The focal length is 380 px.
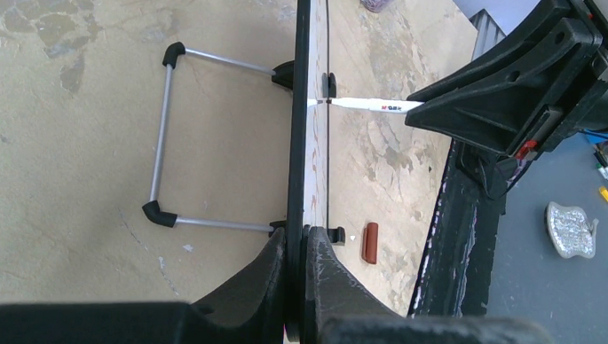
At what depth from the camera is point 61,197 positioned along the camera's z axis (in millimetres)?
259

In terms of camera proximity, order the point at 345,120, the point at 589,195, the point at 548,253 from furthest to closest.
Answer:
the point at 589,195 → the point at 548,253 → the point at 345,120

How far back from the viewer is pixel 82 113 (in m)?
0.282

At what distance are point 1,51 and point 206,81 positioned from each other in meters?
0.142

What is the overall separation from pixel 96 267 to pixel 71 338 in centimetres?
25.8

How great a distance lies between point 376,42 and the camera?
0.506 m

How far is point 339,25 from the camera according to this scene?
47.4cm

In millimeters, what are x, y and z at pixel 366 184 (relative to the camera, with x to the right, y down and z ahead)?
(69, 14, 416)

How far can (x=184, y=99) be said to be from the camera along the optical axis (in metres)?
0.329

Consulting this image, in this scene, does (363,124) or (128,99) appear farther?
(363,124)

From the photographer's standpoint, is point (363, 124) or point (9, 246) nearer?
point (9, 246)

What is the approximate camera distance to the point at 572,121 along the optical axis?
9.33 inches

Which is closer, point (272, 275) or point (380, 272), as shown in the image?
point (272, 275)

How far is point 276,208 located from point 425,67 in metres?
0.349

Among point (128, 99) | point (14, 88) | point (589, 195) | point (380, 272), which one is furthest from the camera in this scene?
point (589, 195)

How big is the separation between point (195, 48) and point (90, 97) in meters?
0.103

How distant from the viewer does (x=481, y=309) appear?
448mm

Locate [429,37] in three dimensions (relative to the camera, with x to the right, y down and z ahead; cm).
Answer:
(19.7, -21.1, 58.7)

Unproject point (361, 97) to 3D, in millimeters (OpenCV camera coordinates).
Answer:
(70, -90, 456)

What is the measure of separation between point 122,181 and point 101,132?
39 mm

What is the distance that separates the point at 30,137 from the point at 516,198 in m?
0.610

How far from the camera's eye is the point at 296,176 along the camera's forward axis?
136 millimetres

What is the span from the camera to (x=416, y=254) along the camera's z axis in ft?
1.404
